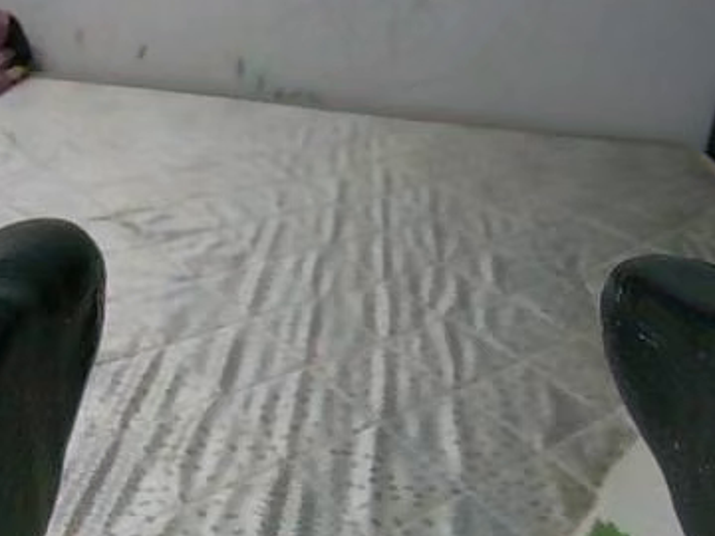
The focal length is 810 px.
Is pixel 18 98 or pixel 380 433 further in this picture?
pixel 18 98

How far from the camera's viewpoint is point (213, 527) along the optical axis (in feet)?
1.89

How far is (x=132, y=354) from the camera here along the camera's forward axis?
2.431 feet

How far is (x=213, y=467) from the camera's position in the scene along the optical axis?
0.63 m

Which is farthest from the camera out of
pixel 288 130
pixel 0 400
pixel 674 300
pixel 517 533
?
pixel 288 130

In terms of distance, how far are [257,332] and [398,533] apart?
269 mm

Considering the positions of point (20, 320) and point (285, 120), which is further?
point (285, 120)

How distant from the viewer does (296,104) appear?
1452mm

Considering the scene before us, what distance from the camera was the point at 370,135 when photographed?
133.1 cm

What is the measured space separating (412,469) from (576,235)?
1.746 ft

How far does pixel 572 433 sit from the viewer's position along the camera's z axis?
0.72 meters

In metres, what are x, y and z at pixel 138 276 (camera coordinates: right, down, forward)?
(-0.238, 0.009, 0.858)

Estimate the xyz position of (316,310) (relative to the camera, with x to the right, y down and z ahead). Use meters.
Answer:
(-0.044, 0.044, 0.845)

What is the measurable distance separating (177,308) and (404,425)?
0.27m

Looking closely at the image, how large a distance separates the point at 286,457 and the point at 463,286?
0.35 metres

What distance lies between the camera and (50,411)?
84 millimetres

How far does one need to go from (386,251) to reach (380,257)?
0.02 meters

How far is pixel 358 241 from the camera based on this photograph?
39.10 inches

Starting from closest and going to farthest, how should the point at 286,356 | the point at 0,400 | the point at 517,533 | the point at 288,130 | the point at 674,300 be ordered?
the point at 0,400 < the point at 674,300 < the point at 517,533 < the point at 286,356 < the point at 288,130

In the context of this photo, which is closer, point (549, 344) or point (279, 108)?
point (549, 344)

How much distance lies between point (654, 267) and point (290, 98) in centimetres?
139.4

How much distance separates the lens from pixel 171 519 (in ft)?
1.90

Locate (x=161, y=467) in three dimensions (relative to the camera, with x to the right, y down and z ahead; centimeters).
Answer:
(-15.1, 15.3, 62.0)
